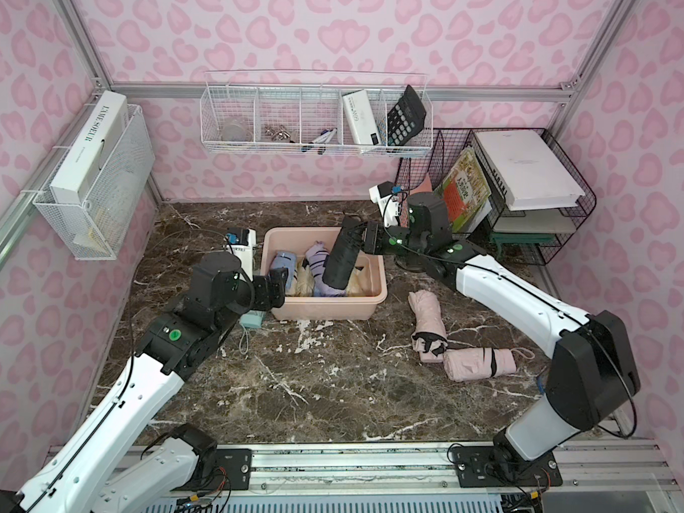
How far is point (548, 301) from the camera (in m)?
0.509
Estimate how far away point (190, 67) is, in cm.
94.1
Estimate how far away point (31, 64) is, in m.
0.741
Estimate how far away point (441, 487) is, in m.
0.731
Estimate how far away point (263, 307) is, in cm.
64.4
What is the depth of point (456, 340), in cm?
92.1
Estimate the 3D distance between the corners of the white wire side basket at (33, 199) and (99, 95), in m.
0.248
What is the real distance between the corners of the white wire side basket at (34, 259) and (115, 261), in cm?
14.9
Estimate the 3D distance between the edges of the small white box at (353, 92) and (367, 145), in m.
0.131
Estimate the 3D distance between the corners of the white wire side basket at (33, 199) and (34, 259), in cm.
14.0
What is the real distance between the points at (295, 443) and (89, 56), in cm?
98.3
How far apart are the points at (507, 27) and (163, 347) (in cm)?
97.5
